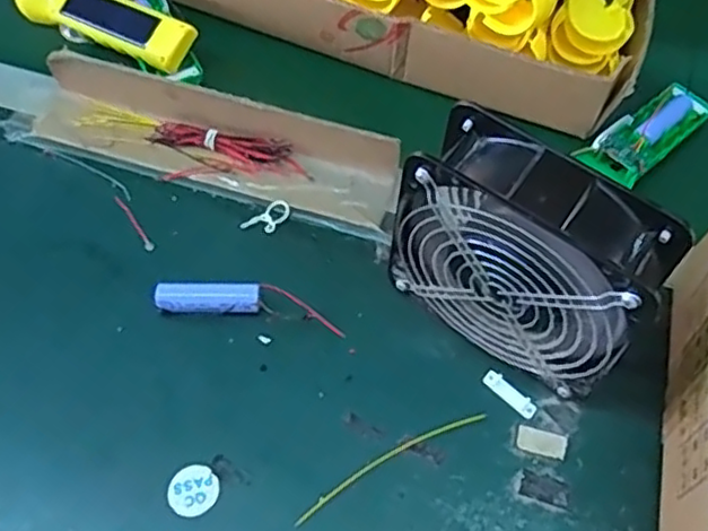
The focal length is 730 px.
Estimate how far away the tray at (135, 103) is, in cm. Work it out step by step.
Edge pixels: (0, 76), (398, 196)
Physical size ≈ 30.7 cm
Apparent size = √((398 - 0)² + (196 - 76)²) = 416 px
Distance = focal length × physical size / apparent size = 730 × 30.7 / 416 = 53.9 cm
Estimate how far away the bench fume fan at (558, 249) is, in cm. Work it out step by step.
Edge pixels: (410, 155), (658, 299)
Physical size ≈ 17.0 cm
Apparent size = √((658 - 410)² + (299 - 155)²) = 287 px
Distance = focal length × physical size / apparent size = 730 × 17.0 / 287 = 43.2 cm
